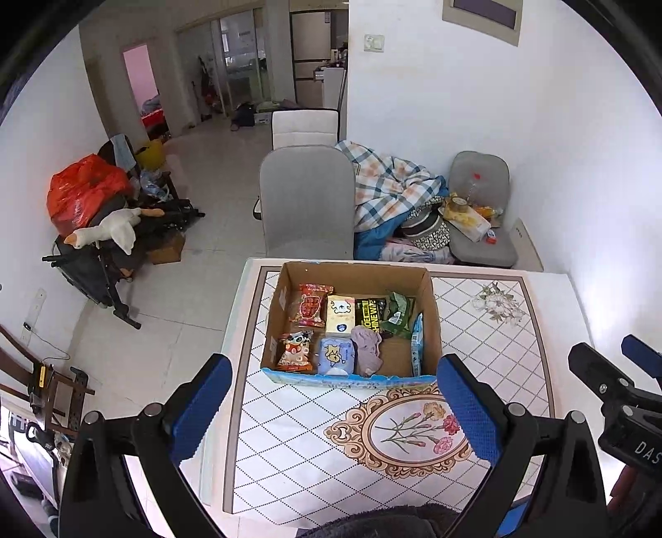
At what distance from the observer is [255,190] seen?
2052mm

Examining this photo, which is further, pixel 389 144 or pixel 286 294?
pixel 389 144

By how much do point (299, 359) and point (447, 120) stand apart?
1198 mm

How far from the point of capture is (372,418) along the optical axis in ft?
1.487

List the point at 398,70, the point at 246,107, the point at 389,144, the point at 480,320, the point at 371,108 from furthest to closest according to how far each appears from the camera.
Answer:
the point at 246,107 → the point at 389,144 → the point at 371,108 → the point at 398,70 → the point at 480,320

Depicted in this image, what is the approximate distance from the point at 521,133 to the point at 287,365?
1.448 meters

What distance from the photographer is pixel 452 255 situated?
1.137m

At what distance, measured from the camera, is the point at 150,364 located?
45.69 inches

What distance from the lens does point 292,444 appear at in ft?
1.390

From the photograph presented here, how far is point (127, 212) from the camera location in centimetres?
114.7

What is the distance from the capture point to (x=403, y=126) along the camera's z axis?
101.7cm

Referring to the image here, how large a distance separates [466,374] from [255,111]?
3.956 m

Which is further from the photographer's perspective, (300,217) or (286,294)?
(300,217)

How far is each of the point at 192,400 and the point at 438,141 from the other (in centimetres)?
134.3

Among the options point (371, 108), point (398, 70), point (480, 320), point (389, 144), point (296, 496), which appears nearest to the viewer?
point (296, 496)

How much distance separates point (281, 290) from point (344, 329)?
15.8cm

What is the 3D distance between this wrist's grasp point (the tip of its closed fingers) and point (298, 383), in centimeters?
38.8

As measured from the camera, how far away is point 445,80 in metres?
0.782

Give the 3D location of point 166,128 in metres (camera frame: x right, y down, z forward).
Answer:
(-2.931, -2.701, 3.140)

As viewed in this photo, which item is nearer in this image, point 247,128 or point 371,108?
point 371,108

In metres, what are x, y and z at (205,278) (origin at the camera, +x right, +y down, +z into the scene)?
(-0.831, -0.022, 1.509)

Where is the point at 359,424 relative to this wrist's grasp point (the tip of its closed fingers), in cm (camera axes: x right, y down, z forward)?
(5.4, 25.0, 31.7)

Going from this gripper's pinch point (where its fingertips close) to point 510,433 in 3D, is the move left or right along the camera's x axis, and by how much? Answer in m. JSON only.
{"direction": "right", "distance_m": 0.057}

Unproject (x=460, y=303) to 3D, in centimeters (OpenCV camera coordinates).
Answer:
(33.3, 5.6, 60.0)

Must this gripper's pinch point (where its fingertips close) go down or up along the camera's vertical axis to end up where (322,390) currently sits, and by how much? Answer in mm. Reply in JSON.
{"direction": "down", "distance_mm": 188}

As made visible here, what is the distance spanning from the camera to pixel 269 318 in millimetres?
469

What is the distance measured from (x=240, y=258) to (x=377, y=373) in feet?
4.461
